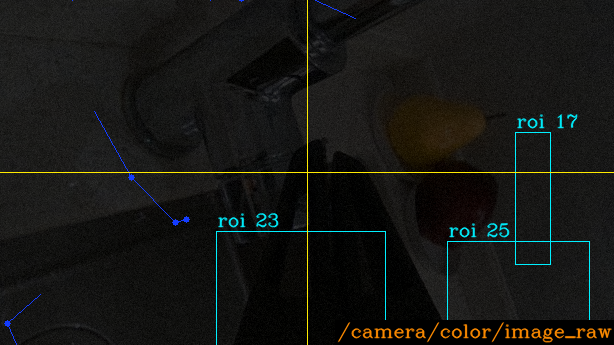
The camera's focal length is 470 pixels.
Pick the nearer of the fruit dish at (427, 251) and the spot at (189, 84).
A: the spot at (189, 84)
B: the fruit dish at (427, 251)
A

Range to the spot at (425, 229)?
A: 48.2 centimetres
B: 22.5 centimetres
A

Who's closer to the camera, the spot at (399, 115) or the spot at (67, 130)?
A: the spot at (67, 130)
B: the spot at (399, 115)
A

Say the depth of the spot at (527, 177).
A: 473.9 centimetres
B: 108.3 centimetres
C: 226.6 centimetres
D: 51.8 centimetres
D

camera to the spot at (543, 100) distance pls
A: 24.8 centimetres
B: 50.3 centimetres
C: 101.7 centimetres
B

